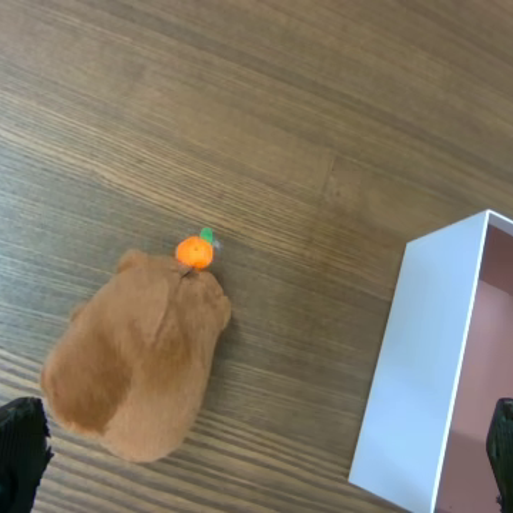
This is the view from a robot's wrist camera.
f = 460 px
Q1. Say how far the tool tip is from the brown plush near x=124, y=372.
A1. 14.3 cm

